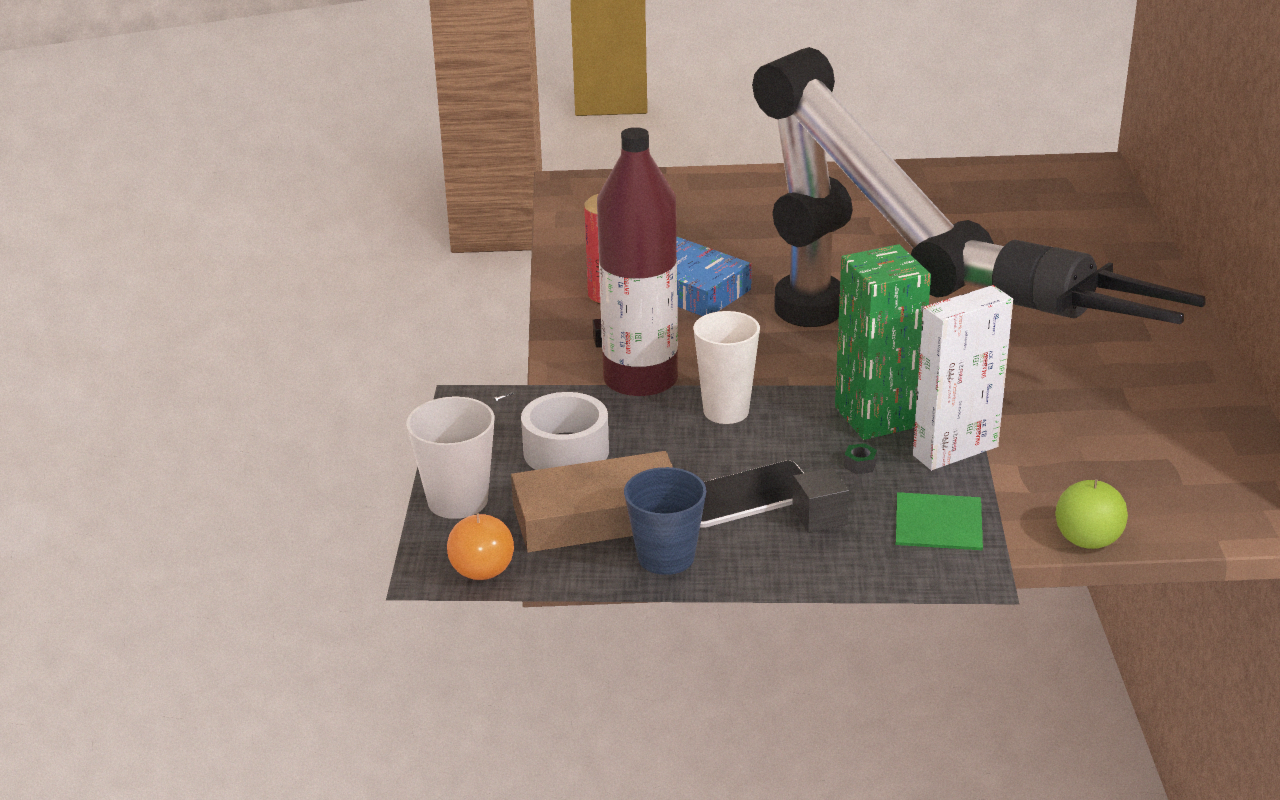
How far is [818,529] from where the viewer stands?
1.921m

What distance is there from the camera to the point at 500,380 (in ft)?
11.458

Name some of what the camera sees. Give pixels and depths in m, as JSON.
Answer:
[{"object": "cup", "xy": [726, 363], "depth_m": 2.041}]

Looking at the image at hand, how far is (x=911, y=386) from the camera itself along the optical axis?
2.045 m

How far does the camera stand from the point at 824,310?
2.256 metres

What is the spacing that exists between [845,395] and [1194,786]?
791 mm

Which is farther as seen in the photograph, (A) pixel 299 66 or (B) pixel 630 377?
(A) pixel 299 66

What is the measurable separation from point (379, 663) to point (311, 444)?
62.9 centimetres

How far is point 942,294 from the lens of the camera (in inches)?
80.62

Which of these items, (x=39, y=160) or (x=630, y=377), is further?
(x=39, y=160)

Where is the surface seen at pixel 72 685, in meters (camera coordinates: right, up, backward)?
(-0.853, -0.429, -2.790)

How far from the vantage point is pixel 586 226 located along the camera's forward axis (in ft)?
7.479

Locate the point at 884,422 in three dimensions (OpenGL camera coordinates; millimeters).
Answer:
(271, -25, -2058)

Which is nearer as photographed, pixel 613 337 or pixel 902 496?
pixel 902 496

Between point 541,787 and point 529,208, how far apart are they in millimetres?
1589

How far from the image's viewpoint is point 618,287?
207.6cm

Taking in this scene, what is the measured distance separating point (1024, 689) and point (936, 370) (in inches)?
37.58

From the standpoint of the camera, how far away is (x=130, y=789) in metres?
2.603
